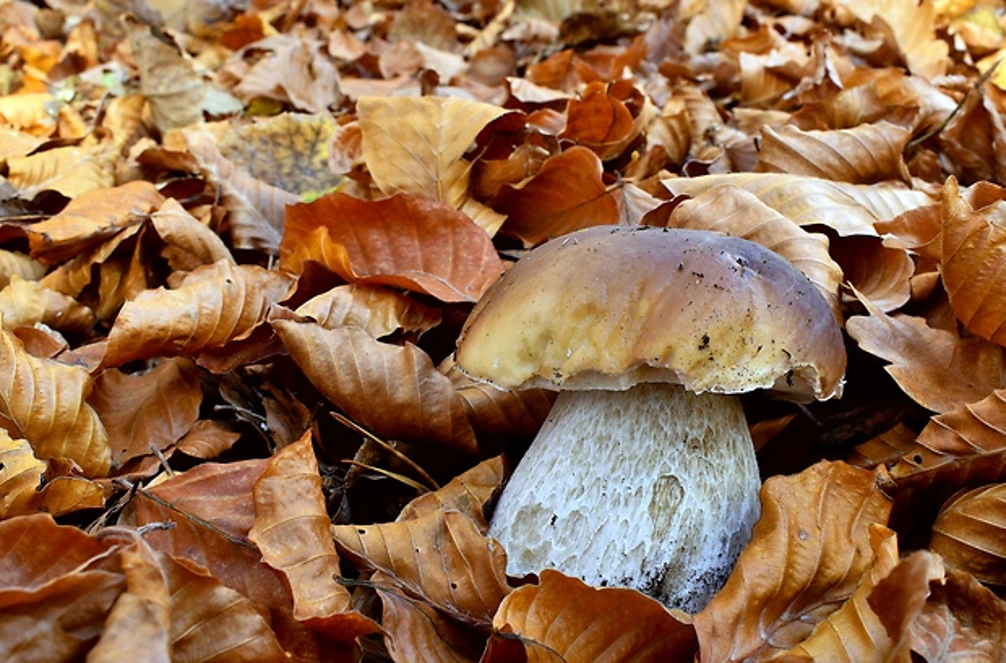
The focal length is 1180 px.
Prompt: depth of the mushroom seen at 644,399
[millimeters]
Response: Depth: 297 millimeters.

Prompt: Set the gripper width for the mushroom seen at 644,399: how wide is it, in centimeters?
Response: Probably around 9.3 centimeters.

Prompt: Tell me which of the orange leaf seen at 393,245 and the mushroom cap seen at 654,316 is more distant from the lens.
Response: The orange leaf is further.

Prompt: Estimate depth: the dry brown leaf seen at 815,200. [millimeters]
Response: Around 365 millimeters.

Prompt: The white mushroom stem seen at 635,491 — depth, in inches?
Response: That's 11.6 inches.

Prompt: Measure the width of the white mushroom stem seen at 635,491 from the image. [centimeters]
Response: roughly 6.7 centimeters

